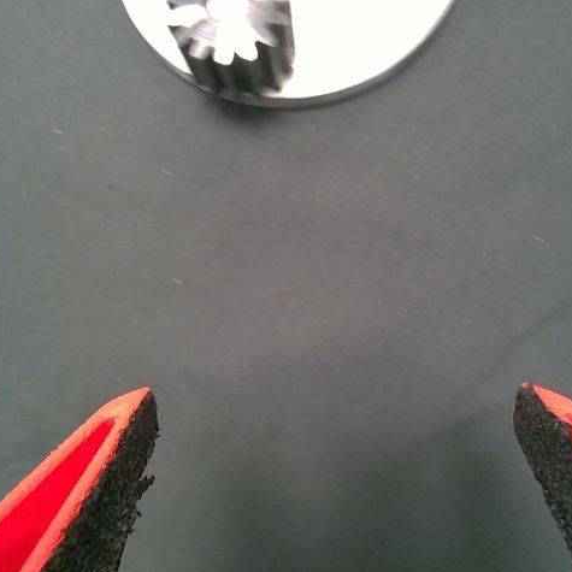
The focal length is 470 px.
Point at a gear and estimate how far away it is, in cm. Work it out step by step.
Position in the image: (236, 41)
Opposite edges: (180, 47), (293, 47)
Size in the image = 293 − 180 = 113 px
Physical size ≈ 3.8 cm
Distance = focal length × physical size / size in the image = 470 × 3.8 / 113 = 15.8 cm
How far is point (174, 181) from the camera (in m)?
0.173
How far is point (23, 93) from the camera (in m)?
0.181
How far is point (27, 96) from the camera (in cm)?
18.1
